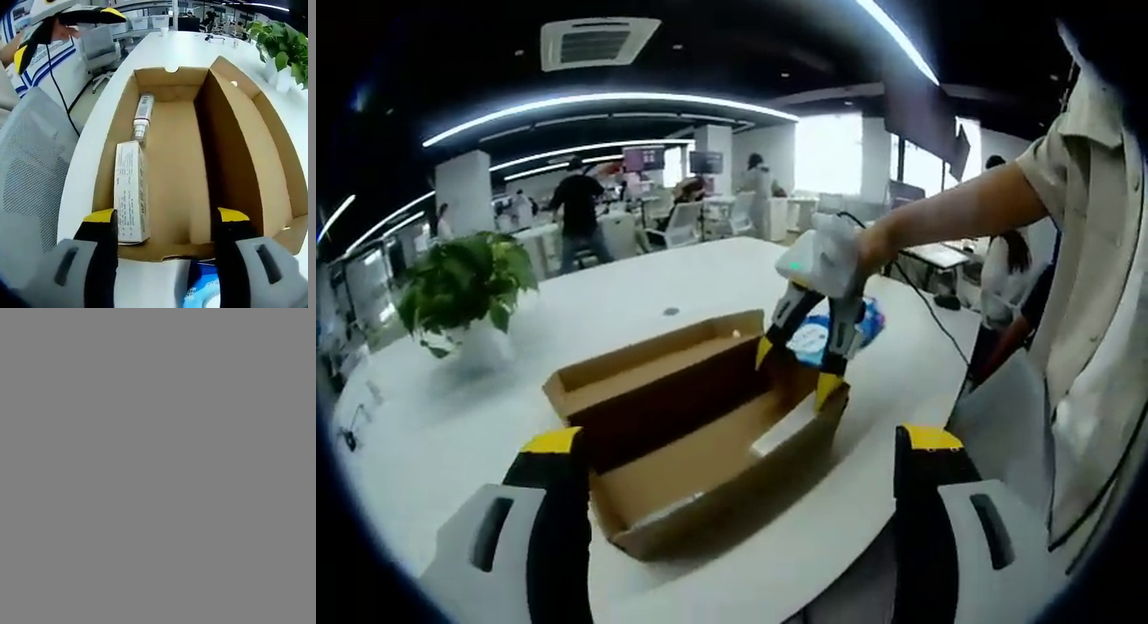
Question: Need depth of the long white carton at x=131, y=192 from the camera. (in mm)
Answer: Measured from the camera, the long white carton at x=131, y=192 is 134 mm away.

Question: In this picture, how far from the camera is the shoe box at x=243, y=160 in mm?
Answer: The depth of the shoe box at x=243, y=160 is 126 mm.

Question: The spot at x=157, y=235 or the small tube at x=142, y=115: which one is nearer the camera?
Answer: Weighing the spot at x=157, y=235 against the small tube at x=142, y=115 for camera distance, the nearer is the spot at x=157, y=235.

